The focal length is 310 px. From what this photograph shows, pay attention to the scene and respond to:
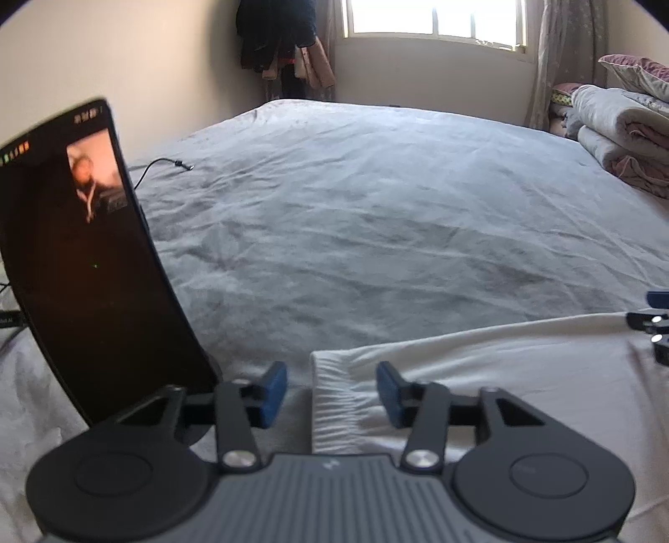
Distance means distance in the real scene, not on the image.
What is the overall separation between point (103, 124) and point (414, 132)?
2.716ft

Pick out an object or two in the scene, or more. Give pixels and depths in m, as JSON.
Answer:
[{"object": "phone", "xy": [82, 258], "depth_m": 0.106}, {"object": "white garment", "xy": [481, 367], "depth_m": 0.175}, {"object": "grey bed", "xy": [376, 217], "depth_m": 0.351}]

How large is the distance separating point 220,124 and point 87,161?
1.161 meters

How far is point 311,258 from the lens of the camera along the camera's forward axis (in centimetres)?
29.1

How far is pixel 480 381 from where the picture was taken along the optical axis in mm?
166

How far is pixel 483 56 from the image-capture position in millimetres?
1559

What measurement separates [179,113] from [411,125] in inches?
57.95

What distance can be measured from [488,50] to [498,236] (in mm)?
2280

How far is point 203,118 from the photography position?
1.705 metres

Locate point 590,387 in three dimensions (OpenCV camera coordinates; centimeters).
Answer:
(18.9, 6.8, 16.0)

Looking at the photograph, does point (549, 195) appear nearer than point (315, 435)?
No

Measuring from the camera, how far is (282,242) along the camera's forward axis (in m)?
0.317

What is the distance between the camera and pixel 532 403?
15.2 centimetres

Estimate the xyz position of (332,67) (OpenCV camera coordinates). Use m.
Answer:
(0.015, -1.770, 1.971)

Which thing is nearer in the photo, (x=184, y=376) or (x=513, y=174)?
(x=184, y=376)

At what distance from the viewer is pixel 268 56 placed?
1724mm

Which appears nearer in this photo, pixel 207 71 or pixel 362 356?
pixel 362 356

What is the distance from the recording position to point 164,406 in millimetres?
84
